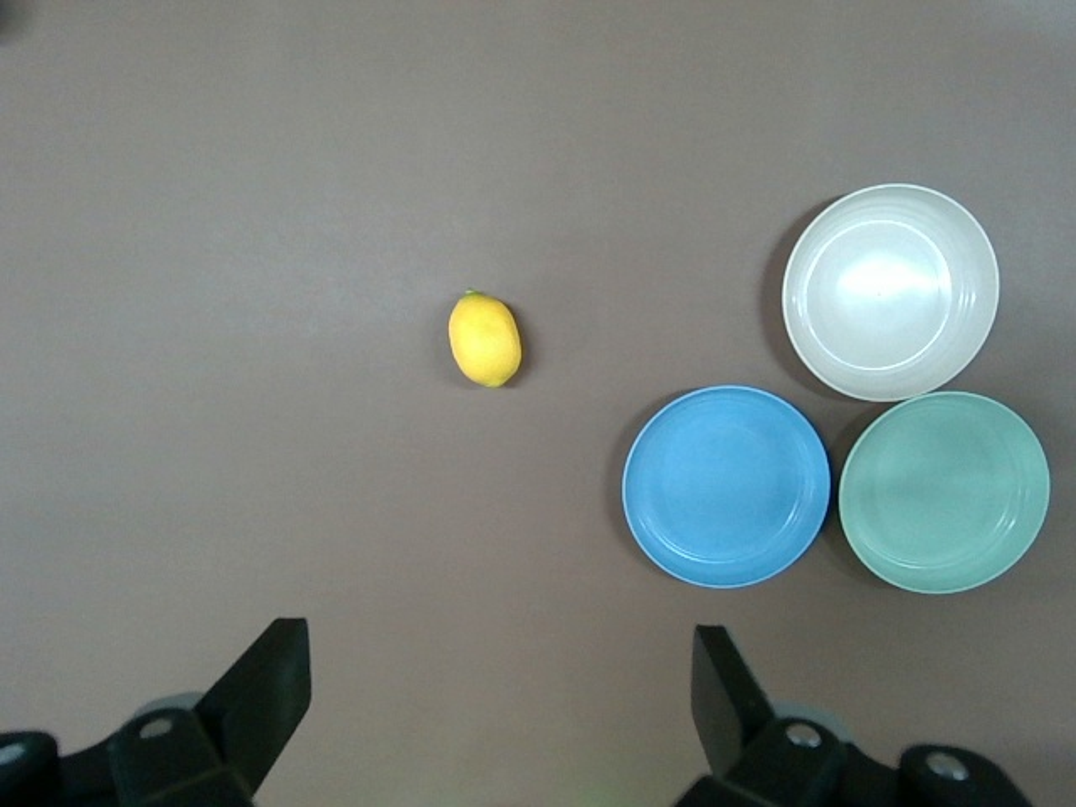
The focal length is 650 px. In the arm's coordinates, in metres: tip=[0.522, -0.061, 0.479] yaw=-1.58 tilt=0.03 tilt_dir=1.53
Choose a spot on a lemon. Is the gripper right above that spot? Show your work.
Lemon: pixel (483, 335)
Spot straight below the gripper: (550, 431)
Offset right in the picture ≈ -0.056 m
Offset up in the picture ≈ 0.092 m
Picture right, in the arm's axes = (cos(yaw), sin(yaw)) = (cos(-1.58), sin(-1.58)) = (-0.009, -1.000)
Picture up, in the arm's axes = (-sin(yaw), cos(yaw)) = (1.000, -0.009)
Move = offset right × picture right + offset up × picture up = -0.056 × (-0.009, -1.000) + 0.092 × (1.000, -0.009) = (0.093, 0.055) m
Target = tip + move = (0.522, -0.061) + (0.093, 0.055) = (0.615, -0.006) m
Length of the move = √(0.093² + 0.055²) = 0.108 m
Lined up (within 0.02 m)? 0.108 ≥ 0.02, so no
